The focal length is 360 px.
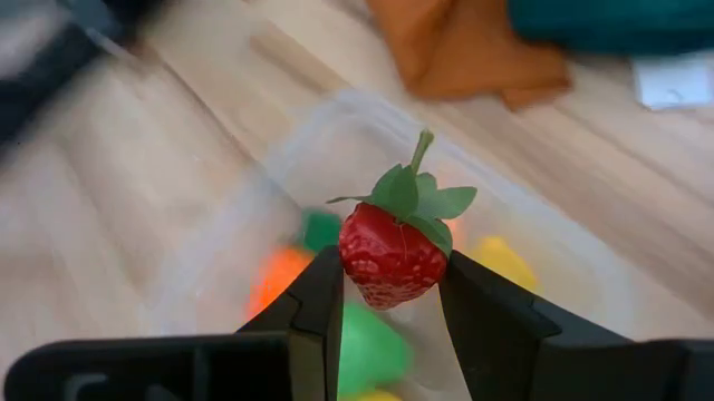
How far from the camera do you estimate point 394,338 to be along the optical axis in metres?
0.185

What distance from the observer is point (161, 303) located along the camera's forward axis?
0.877ft

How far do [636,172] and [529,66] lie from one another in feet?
0.298

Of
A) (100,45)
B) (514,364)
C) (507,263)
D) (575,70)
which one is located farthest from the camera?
(100,45)

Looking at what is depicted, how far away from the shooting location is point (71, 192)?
0.331 meters

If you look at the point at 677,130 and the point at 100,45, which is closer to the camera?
the point at 677,130

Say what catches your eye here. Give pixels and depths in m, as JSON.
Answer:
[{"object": "red toy strawberry", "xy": [392, 251], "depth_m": 0.092}]

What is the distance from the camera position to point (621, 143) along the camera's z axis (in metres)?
0.213

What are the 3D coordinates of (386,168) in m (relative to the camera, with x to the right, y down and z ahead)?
(0.022, -0.024, 0.249)

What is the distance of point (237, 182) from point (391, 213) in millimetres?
212

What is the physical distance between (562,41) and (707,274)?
0.493 ft

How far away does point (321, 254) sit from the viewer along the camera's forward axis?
0.328ft

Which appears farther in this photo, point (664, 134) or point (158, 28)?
point (158, 28)

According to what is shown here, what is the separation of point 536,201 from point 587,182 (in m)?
0.031

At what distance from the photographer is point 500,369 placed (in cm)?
7.3

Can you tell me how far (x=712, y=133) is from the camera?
0.662ft

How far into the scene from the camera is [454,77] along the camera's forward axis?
0.821ft

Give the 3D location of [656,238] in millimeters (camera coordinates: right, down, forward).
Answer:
(163, 19, 194)
